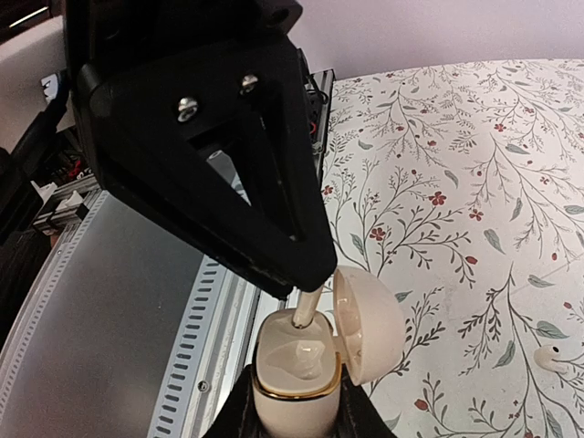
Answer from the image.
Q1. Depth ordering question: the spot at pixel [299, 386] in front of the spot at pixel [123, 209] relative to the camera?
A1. Yes.

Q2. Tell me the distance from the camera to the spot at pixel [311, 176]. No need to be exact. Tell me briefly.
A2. Looks like 9 cm.

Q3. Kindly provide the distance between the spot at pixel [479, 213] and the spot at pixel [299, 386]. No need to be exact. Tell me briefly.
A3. ~28 cm

